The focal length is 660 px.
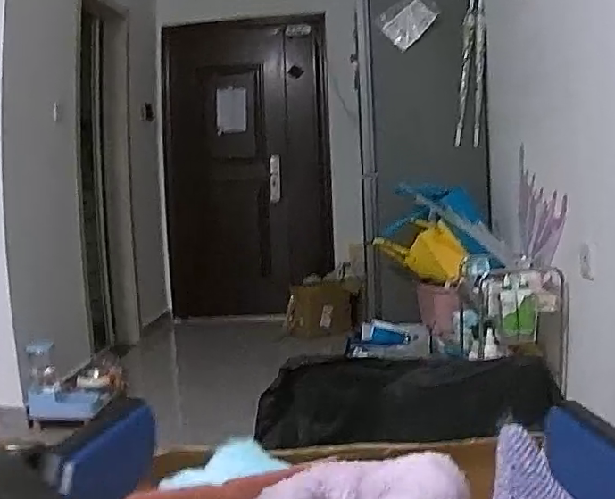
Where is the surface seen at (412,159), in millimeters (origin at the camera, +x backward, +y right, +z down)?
(-2817, 450, -387)

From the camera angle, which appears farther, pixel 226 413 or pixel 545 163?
pixel 226 413

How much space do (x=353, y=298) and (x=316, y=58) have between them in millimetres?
1702

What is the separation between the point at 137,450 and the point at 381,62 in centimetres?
281.3

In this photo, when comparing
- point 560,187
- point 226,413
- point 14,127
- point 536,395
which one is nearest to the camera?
point 536,395

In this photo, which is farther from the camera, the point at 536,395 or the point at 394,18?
the point at 394,18

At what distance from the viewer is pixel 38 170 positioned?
2.826 meters

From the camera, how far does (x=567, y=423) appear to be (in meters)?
0.123

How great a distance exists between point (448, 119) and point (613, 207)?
4.777ft

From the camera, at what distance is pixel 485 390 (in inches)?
39.20

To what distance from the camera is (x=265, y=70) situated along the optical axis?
14.931 ft

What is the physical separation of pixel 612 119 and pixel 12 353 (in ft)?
7.751

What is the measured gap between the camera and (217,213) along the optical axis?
466.1 centimetres

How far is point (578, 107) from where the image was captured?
5.307 feet

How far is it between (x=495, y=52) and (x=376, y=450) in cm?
253.7

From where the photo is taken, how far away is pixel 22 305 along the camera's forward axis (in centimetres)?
264.8

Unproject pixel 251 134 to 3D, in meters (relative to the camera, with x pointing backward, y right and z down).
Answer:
(-4.600, -0.397, -0.802)

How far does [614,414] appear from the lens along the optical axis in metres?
1.409

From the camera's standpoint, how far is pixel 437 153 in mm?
2810

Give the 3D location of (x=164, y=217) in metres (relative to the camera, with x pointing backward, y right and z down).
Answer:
(-4.642, -1.012, -0.226)

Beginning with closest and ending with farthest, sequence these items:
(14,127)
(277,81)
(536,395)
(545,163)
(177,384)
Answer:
1. (536,395)
2. (545,163)
3. (14,127)
4. (177,384)
5. (277,81)

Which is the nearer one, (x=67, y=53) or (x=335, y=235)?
(x=67, y=53)

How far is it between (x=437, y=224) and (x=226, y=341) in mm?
2000
